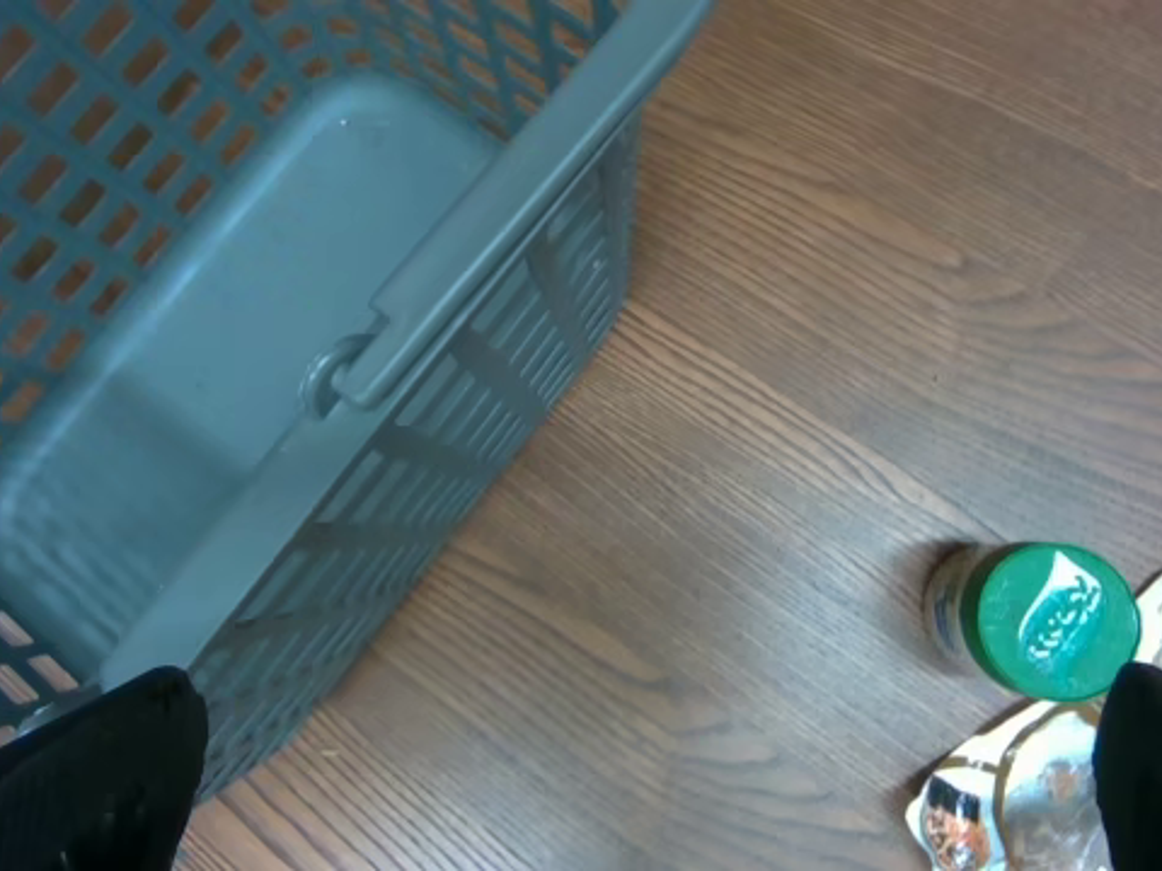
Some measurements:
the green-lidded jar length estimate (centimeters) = 9.5
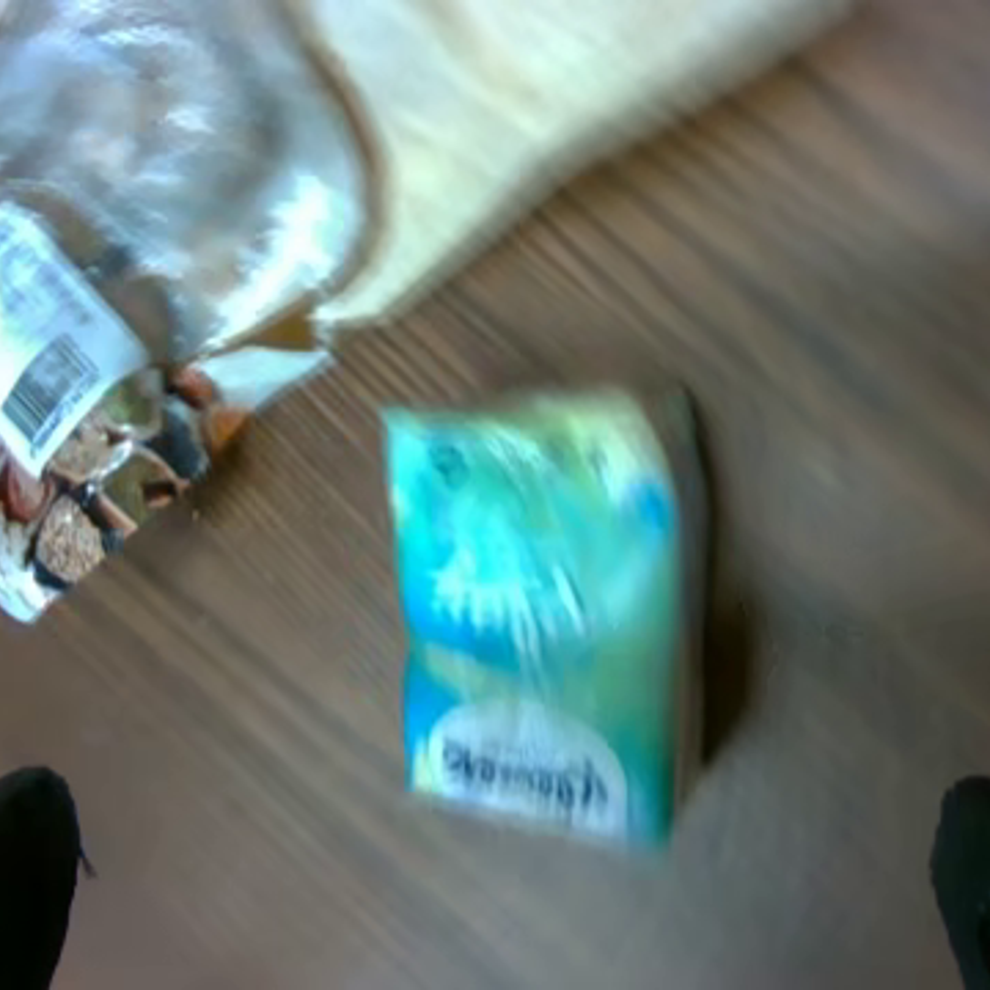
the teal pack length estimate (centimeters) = 7.0
